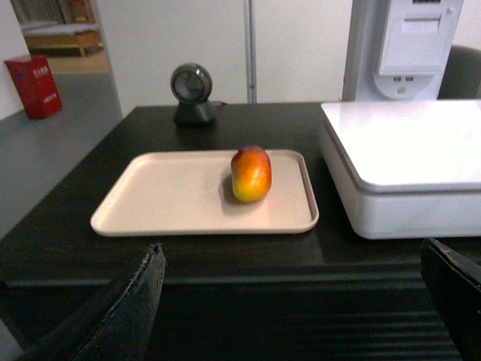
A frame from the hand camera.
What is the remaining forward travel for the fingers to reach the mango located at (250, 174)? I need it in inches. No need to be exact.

12

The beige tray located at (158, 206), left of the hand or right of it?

left

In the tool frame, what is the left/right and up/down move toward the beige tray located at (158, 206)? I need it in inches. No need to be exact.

6 to the left / 8 down

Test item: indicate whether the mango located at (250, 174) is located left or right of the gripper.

left

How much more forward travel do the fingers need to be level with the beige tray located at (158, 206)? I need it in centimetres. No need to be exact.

31

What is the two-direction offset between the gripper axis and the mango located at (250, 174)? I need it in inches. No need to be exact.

1 to the left / 6 down

